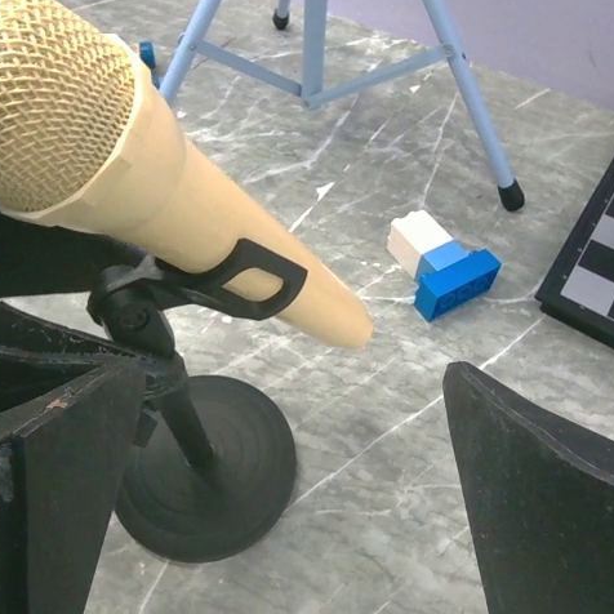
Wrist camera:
Q1. If the image were mistakenly rotated a full 360 degrees, which side of centre would the tan microphone land on, left or right?
A1. left

Q2. Which way should the gripper move sideways to bump into the tan microphone, left or right, from the camera's view?
A2. left

